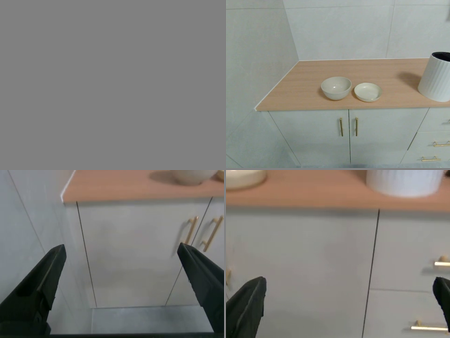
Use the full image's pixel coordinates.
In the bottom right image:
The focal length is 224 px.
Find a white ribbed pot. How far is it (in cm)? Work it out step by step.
Pixel: (404, 179)
Endpoints: (366, 181), (440, 181)
Apparent span = 440 − 366 = 74 px
Physical span ≈ 12.7 cm
Distance from the camera = focal length × physical span / apparent span = 224 × 12.7 / 74 = 38.4 cm
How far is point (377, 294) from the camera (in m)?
0.534
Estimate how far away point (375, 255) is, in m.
0.458
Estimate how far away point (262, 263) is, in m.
0.492
